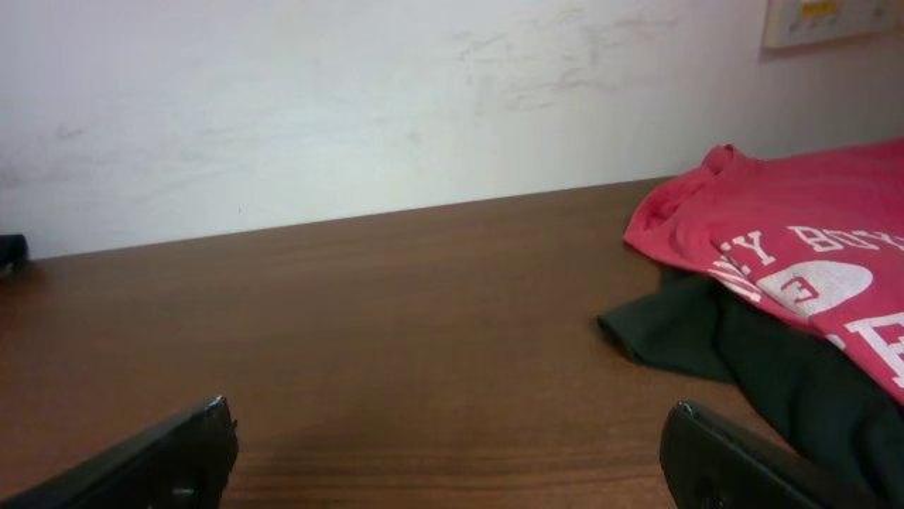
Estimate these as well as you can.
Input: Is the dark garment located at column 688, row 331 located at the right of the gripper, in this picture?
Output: Yep.
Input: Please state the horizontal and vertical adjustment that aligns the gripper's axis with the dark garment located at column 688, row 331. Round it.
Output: Go 18 cm to the right and 12 cm down.
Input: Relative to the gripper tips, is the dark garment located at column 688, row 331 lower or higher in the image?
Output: The dark garment located at column 688, row 331 is higher in the image.
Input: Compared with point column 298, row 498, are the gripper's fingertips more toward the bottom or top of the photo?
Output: The gripper's fingertips are nearer the top of the photo than point column 298, row 498.
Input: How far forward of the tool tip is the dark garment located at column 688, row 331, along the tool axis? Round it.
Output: About 21 cm, forward only.
